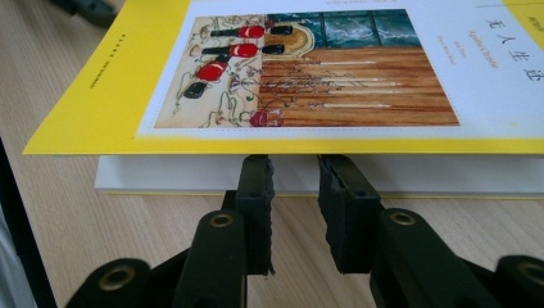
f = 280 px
Operator: Tell me how far it is between the book at pixel (321, 82) and the point at (294, 289). (Unit: centimetres)
Robot: Roughly 9.2 cm in a straight line.
Operator: Tell me the distance from the camera to the point at (193, 67). (Unit: centimetres)
Robot: Around 12.7 cm.
Operator: Report the depth value at the point at (134, 89). (Unit: centimetres)
Robot: 11.5 cm from the camera.
Operator: Guess how far the point at (294, 289) is from the lens. (Unit: centimetres)
Robot: About 12.7 cm.
Operator: How far away from the viewer does the book at pixel (321, 82) sit? (Unit: centimetres)
Robot: Close to 11.2 cm.
Operator: Check: the point at (96, 184) nearer than 30 cm to camera?
Robot: Yes
Operator: What's the additional depth of the point at (259, 23) compared with the point at (178, 139)? (Unit: centimetres)
Robot: It's 5.8 cm farther away.
Operator: Give me the depth of the point at (46, 175). (Unit: centimetres)
Robot: 15.3 cm or so.
